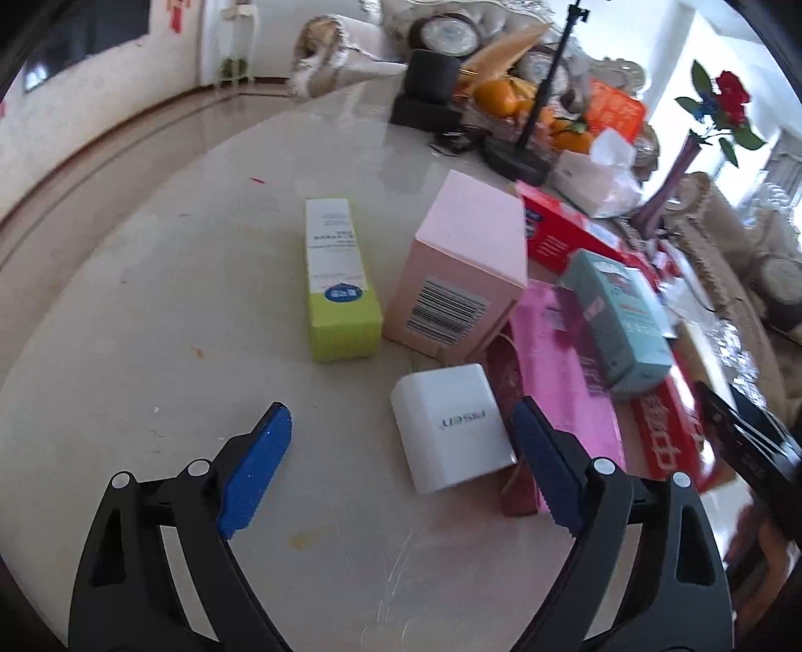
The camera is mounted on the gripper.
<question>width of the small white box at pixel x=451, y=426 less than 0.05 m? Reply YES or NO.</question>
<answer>YES</answer>
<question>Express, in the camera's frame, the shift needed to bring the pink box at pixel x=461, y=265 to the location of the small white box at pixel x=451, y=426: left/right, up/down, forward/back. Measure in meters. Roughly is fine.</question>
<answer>left by 0.00 m, down by 0.06 m and forward by 0.00 m</answer>
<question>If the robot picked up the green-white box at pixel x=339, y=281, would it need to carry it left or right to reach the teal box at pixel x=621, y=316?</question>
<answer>right</answer>
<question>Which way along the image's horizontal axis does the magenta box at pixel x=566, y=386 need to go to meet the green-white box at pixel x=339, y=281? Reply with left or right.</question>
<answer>left</answer>
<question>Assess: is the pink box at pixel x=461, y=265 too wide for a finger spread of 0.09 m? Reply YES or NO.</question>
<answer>NO</answer>
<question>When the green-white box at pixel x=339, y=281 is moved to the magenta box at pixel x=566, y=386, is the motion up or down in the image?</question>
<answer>down</answer>
